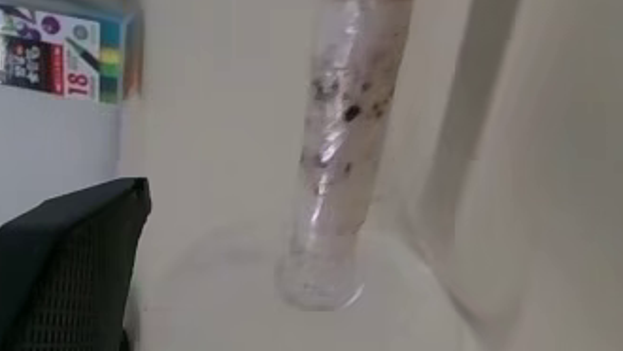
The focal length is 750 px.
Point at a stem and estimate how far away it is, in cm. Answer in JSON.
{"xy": [365, 12], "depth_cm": 12.3}
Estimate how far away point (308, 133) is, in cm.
13.7
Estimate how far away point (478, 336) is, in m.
0.16
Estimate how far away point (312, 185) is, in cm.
13.6
